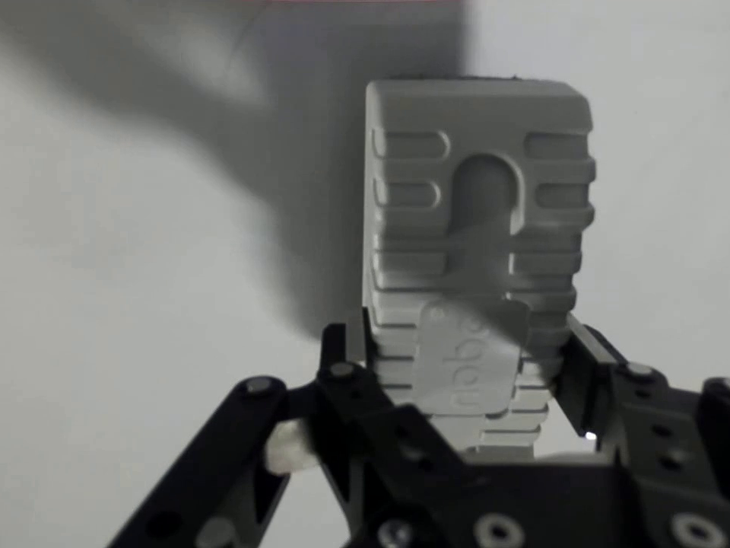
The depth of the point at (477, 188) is 13.7 cm.
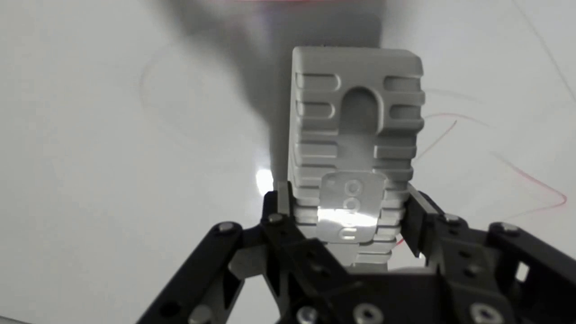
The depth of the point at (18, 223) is 25.1 cm.
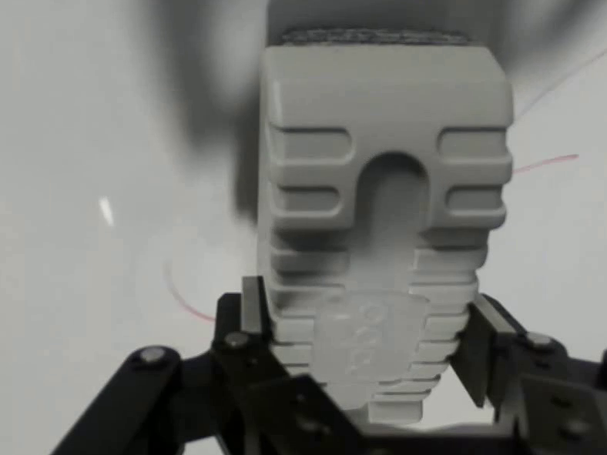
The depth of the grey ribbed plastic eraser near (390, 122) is 13.1 cm.
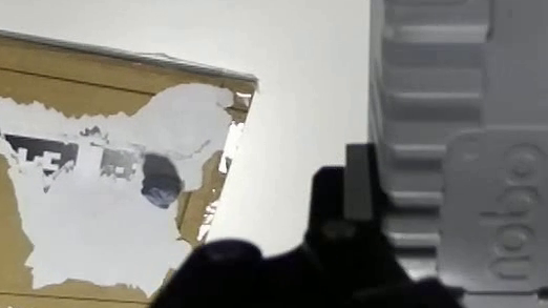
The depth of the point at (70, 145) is 58.2 cm.
